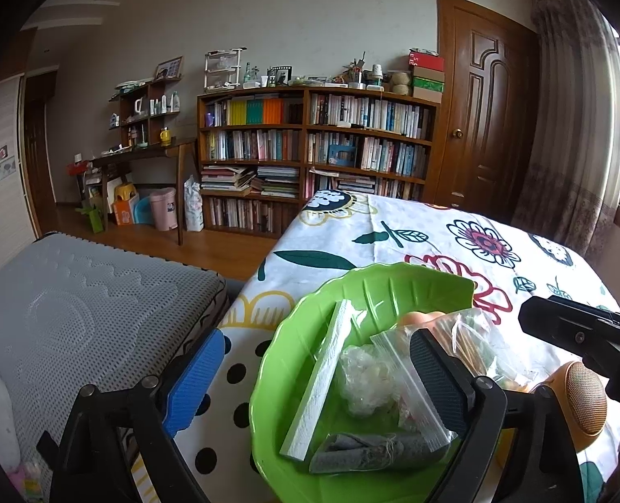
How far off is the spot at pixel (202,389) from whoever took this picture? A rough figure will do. 8 centimetres
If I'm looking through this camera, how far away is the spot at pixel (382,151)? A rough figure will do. 144 centimetres
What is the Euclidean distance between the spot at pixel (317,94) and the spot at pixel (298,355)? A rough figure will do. 159 centimetres
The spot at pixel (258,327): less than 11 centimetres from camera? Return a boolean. False
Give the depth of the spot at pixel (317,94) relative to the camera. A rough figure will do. 135 centimetres
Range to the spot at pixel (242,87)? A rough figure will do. 138 centimetres
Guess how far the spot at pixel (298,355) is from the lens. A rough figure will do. 17 centimetres
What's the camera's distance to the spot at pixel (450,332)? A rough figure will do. 15 centimetres
